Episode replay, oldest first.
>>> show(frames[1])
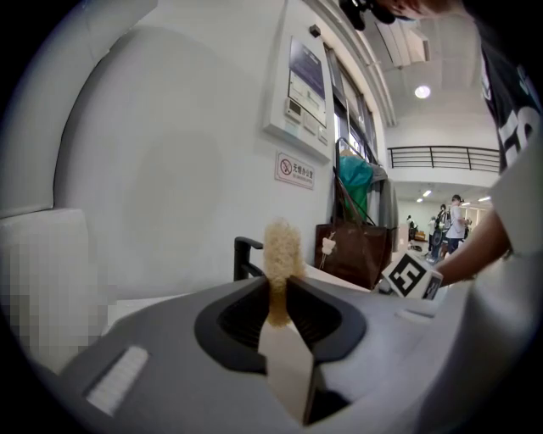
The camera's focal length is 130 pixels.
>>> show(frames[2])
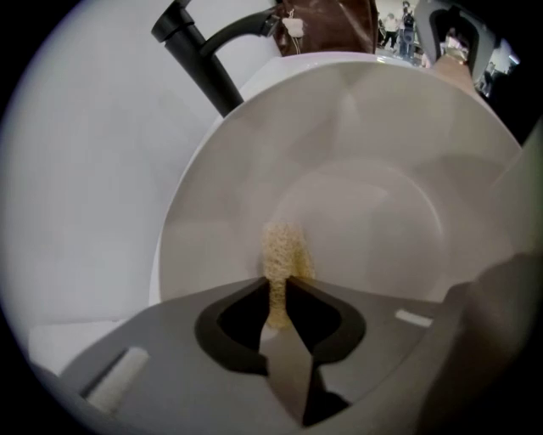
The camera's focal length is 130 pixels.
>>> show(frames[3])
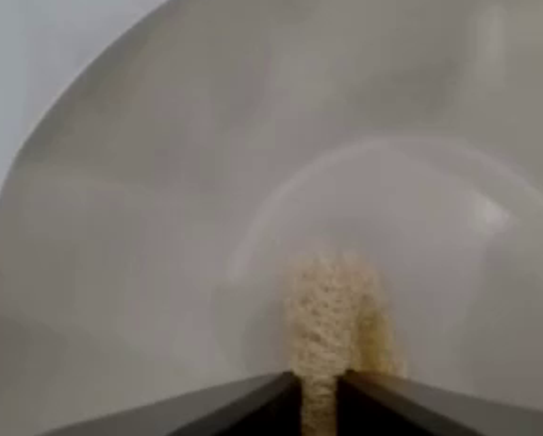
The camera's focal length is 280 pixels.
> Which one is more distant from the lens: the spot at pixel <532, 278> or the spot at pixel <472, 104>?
the spot at pixel <472, 104>
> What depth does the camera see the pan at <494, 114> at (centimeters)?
11.2cm
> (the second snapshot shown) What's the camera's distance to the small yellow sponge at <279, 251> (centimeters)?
10.4cm
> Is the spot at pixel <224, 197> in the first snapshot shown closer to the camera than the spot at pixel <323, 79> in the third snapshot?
nope
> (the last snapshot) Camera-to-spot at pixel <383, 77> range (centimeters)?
12.6cm
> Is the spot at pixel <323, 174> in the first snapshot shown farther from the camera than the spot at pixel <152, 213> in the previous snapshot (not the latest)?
yep
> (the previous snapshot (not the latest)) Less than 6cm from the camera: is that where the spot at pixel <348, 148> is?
nope
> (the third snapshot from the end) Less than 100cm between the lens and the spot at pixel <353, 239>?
yep
